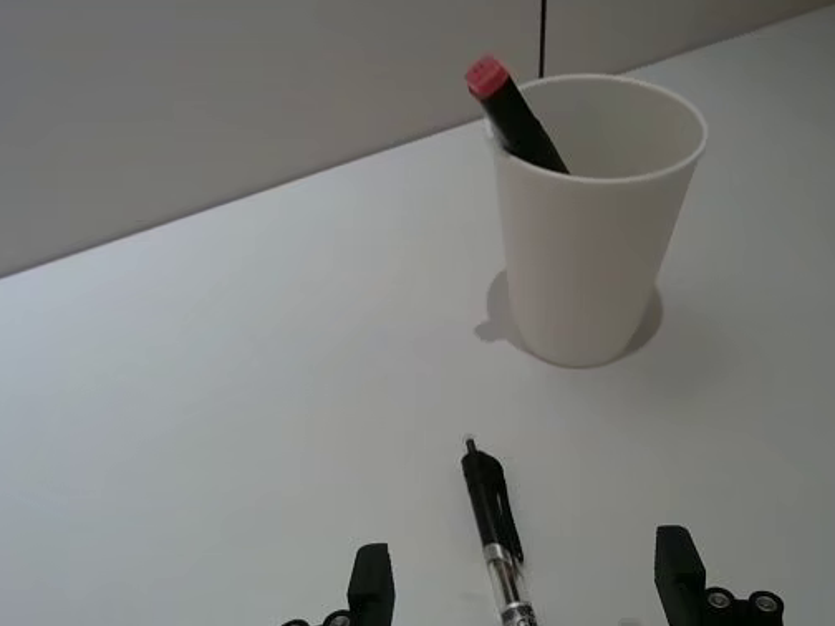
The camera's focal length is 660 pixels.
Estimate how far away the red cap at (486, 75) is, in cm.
21.4
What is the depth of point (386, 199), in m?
0.413
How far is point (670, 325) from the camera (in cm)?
34.4
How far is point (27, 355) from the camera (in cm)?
31.1
